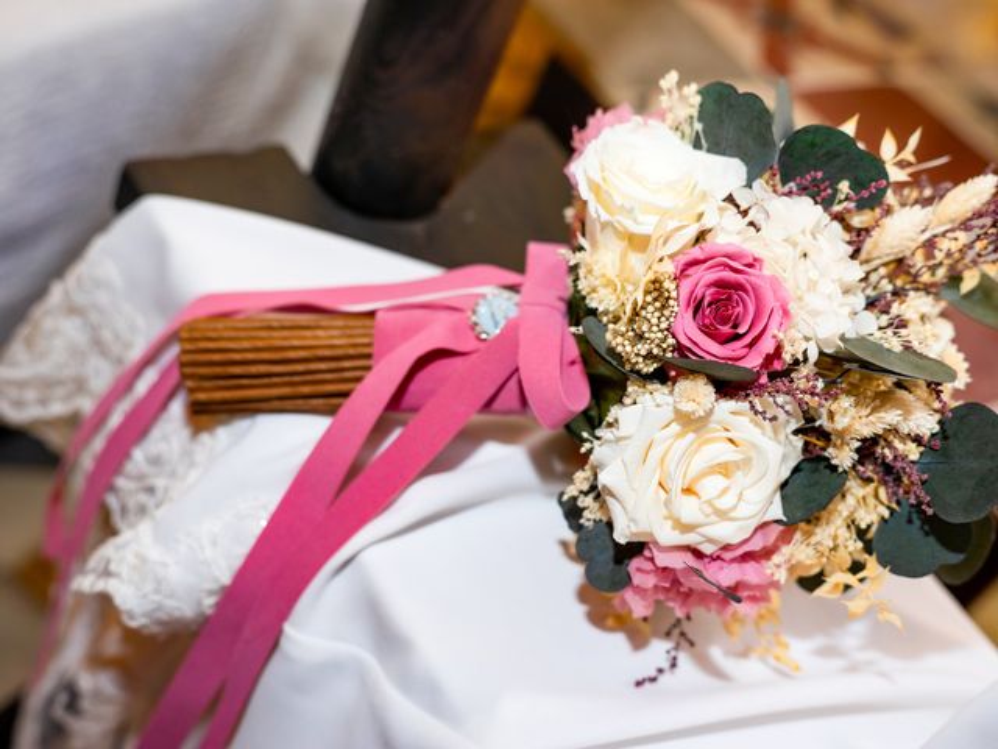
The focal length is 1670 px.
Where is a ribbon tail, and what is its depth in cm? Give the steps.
Position in the image: (360, 514)
Endpoints: (201, 745), (516, 320)
Size in pixels = sqrt((516 - 201)**2 + (745 - 320)**2) = 529 px
Physical size ~ 17.6 cm
Depth = focal length * physical size / size in pixels = 1670 * 17.6 / 529 = 55.6 cm
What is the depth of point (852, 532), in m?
0.53
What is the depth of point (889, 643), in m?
0.57
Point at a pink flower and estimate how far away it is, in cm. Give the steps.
Position in the image: (716, 567)
Endpoints: (615, 599), (791, 537)
Size in pixels = sqrt((791 - 615)**2 + (599 - 537)**2) = 187 px
Physical size ~ 5.8 cm
Depth = focal length * physical size / size in pixels = 1670 * 5.8 / 187 = 51.8 cm
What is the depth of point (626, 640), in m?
0.56
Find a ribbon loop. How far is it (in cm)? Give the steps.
Position in the image: (549, 340)
Endpoints: (540, 242), (557, 426)
Size in pixels = sqrt((557 - 540)**2 + (426 - 242)**2) = 185 px
Physical size ~ 6.0 cm
Depth = focal length * physical size / size in pixels = 1670 * 6.0 / 185 = 54.2 cm
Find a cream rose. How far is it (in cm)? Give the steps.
Position in the image: (693, 472)
Endpoints: (598, 478), (796, 464)
Size in pixels = sqrt((796 - 598)**2 + (478 - 464)**2) = 198 px
Physical size ~ 6.0 cm
Depth = focal length * physical size / size in pixels = 1670 * 6.0 / 198 = 50.6 cm
